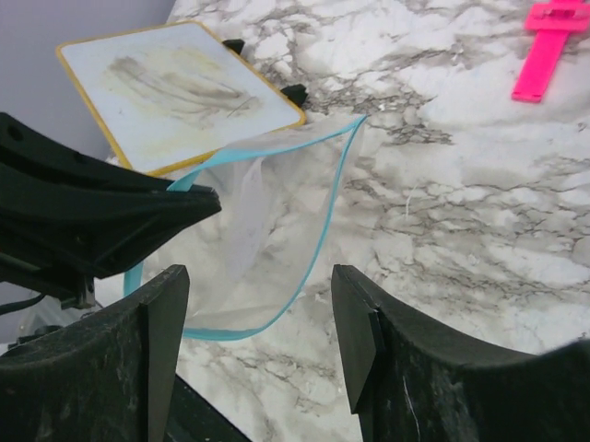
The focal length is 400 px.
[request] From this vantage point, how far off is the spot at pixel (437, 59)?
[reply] 43.0 cm
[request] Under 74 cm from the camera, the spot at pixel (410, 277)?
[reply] Yes
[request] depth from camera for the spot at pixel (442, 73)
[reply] 42.3 cm
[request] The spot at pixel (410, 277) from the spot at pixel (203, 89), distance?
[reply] 32.3 cm
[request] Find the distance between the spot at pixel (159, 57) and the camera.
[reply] 52.1 cm
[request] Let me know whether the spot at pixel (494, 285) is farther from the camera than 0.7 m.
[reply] No
